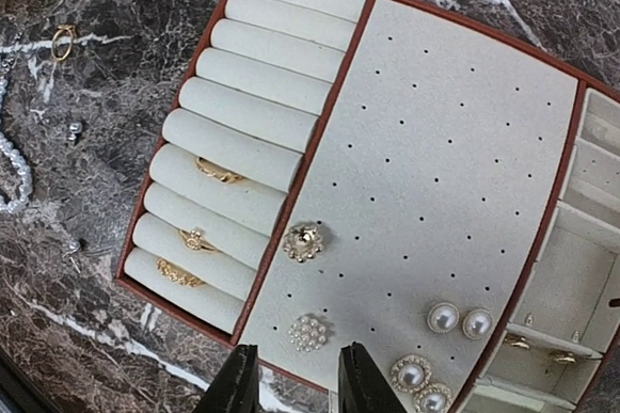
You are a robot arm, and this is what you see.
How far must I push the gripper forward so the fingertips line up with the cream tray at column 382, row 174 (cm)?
5.1 centimeters
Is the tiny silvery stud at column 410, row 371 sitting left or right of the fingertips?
right
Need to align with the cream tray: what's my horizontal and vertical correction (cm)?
2.9 centimeters right; 3.4 centimeters up
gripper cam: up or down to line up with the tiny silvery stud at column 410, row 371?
down
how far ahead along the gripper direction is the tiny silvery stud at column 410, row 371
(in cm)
1.1 centimeters
